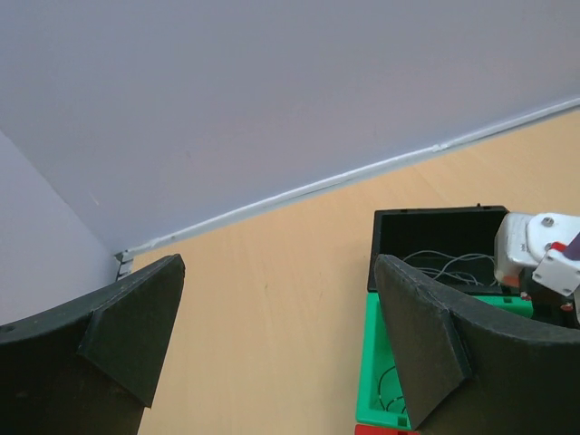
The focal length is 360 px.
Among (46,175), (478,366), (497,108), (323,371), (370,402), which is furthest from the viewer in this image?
(497,108)

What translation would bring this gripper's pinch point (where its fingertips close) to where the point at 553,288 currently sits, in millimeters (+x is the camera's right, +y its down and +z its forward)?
(148, 20, 42)

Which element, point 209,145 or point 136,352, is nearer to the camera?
point 136,352

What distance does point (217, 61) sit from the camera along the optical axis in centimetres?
47.5

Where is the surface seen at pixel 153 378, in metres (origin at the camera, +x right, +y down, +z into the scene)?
(-0.047, 0.053, 0.120)

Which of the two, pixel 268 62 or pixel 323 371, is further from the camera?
pixel 268 62

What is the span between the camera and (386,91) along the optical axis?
551mm

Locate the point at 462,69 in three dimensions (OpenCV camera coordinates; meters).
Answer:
(0.268, -0.241, 0.553)

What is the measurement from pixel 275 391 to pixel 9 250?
36.0cm

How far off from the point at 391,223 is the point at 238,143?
272 millimetres

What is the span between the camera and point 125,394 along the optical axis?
0.100 meters

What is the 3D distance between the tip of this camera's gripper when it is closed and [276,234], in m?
0.412

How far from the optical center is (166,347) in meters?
0.132

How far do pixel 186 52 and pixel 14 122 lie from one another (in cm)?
25.1

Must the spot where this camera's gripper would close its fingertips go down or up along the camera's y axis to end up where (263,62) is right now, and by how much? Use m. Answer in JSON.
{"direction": "up", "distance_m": 0.238}

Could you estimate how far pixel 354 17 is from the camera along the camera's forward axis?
47.4cm

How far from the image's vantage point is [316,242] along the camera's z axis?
52.9 cm

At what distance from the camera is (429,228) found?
0.426 metres

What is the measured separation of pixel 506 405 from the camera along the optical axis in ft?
0.210

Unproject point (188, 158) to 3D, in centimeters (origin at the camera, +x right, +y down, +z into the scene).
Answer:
(-16.3, -10.1, 55.6)

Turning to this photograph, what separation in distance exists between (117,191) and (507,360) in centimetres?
60.4

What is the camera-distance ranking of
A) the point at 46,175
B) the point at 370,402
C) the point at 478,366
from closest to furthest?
1. the point at 478,366
2. the point at 370,402
3. the point at 46,175

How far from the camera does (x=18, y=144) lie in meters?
0.491

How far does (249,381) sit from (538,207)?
434 mm

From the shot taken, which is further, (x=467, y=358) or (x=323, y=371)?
(x=323, y=371)

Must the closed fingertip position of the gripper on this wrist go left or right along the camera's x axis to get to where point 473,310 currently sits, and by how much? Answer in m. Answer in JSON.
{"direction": "right", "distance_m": 0.050}

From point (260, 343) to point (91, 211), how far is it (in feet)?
1.208
